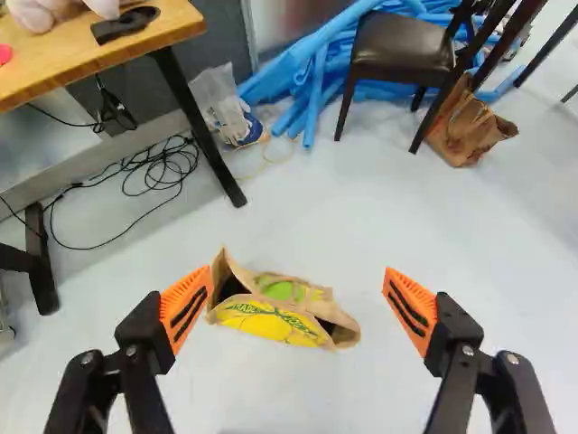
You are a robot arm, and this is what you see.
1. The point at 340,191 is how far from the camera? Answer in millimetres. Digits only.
1105
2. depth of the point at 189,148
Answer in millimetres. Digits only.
1223
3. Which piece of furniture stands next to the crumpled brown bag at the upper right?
A chair
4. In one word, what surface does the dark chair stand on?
Floor
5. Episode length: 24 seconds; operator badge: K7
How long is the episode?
24 seconds
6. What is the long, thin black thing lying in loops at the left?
A cable
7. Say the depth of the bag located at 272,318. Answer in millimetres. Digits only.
687
